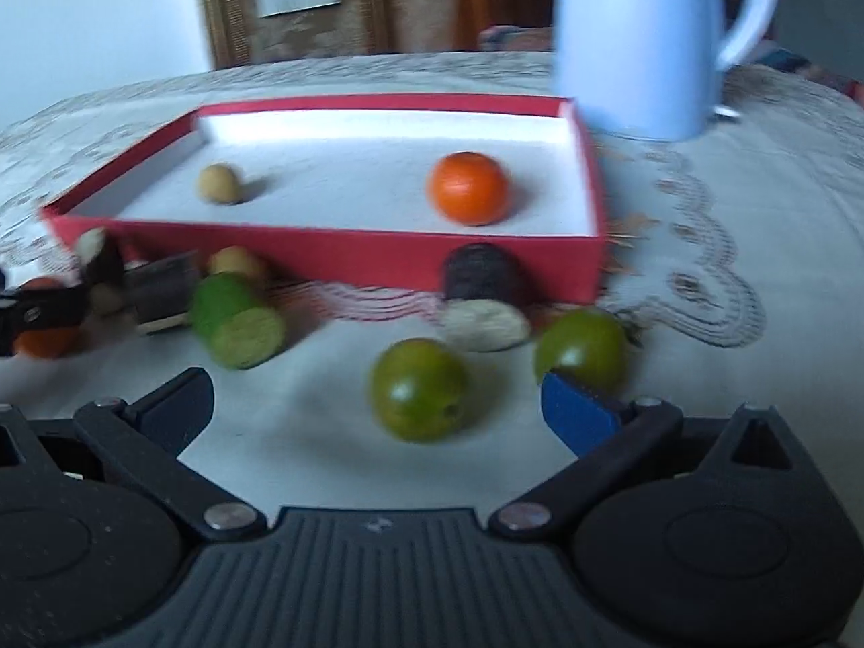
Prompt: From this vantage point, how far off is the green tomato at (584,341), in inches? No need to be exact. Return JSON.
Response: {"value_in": 6}

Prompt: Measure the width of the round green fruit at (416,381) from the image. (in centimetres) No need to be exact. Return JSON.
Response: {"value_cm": 3}

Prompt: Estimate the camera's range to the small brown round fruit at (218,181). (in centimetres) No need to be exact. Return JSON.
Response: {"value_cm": 31}

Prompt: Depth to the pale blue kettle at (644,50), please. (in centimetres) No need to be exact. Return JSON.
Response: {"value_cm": 33}

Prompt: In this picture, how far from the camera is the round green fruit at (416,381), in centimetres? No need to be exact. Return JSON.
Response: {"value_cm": 15}

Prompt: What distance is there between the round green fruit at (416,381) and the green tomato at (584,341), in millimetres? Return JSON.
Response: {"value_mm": 55}

